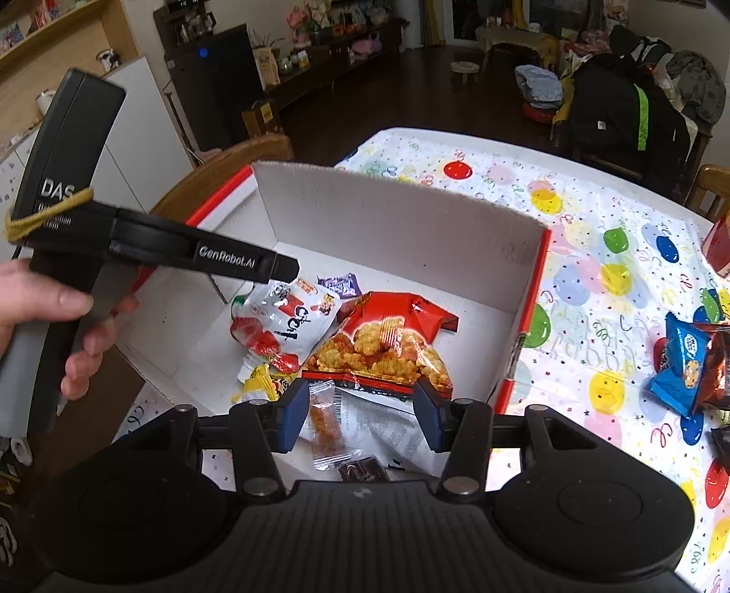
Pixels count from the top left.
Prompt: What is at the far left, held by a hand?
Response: It is a black handheld gripper device with GenRobot.AI printed on its arm.

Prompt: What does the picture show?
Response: An open box with packaged snacks inside sits by a table with a colorful balloon-print cover, with black grippers in the foreground.

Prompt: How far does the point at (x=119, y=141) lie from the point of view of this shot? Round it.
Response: 1.2 metres

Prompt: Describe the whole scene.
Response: A white box with red edges holds several packaged snacks, with black gripper jaws in front and a hand holding another gripper device on the left. Beside it is a table covered with a balloon-patterned cloth, with more snack packets on the right. Behind are a dark floor, cabinets and a chair piled with bags and clothes.

